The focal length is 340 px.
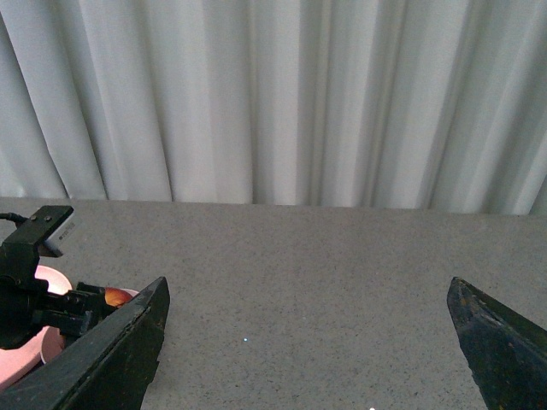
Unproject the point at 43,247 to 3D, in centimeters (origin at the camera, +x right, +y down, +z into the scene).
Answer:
(-19.8, 3.3, 28.9)

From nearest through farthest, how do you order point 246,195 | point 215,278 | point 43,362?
point 43,362 < point 215,278 < point 246,195

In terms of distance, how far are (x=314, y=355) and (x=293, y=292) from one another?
0.107 metres

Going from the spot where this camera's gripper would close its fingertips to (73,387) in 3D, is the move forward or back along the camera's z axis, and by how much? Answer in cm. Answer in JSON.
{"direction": "back", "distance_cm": 4.0}

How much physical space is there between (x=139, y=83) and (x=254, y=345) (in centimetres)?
47.8

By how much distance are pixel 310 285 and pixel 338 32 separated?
1.418ft

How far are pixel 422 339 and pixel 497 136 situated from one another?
431 mm

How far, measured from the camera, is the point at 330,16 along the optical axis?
573 mm

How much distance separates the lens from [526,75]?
22.67 inches

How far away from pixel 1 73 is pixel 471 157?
88.7 centimetres

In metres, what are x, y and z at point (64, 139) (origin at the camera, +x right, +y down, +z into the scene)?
(-0.403, -0.134, 0.649)

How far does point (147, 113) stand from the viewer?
2.059ft

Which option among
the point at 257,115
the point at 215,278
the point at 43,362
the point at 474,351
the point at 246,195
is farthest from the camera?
the point at 246,195

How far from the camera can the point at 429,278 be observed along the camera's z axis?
526 mm

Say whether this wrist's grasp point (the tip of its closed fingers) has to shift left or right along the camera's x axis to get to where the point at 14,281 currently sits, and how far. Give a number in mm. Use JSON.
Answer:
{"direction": "left", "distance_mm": 216}

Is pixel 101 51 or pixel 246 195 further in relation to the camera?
pixel 246 195

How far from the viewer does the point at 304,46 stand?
0.573 metres

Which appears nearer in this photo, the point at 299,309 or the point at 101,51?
the point at 299,309

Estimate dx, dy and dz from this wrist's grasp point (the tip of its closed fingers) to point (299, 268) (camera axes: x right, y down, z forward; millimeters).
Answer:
(33, 72, 444)

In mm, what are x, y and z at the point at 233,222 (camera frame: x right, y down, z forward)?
(-78, 26, 661)

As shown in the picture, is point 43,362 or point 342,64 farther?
point 342,64

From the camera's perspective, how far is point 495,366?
8.1 centimetres

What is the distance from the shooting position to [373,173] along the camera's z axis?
729 mm

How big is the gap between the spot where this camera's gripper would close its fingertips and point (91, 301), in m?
0.273

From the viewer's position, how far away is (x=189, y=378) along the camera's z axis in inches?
15.11

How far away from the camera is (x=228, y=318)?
18.08 inches

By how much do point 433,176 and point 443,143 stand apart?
0.070m
